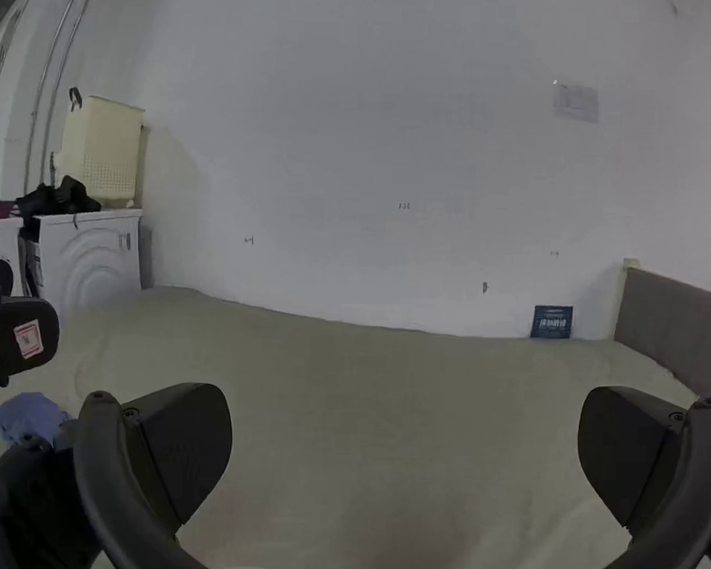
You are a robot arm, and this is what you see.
Question: Is it the case that the point at (x=152, y=381) is closer to the camera than the point at (x=591, y=366)?
Answer: yes

Question: How far off is the point at (x=544, y=434) from whoever took this picture? Report lengths in inches. Reply in plain English.
Answer: 21.6 inches.

Question: depth of the point at (x=619, y=127)
Report lengths in inches. Reply in plain English.
Answer: Roughly 33.9 inches from the viewpoint.

Question: Give me the range from the camera to the point at (x=400, y=227). Report lengths in inches. Reply in plain English.
Answer: The camera is 45.6 inches from the point at (x=400, y=227).

Question: quick q: the point at (x=565, y=332) under 80 inches from the cam?
Answer: yes

Question: What depth does the camera see the point at (x=276, y=288) at? Report lengths in inches. Reply in plain English.
Answer: Close to 52.1 inches.

Question: What's the distance between the point at (x=619, y=127) and the point at (x=276, y=288)? Report lengths in inches. Reply in plain English.
Answer: Estimated: 64.6 inches.

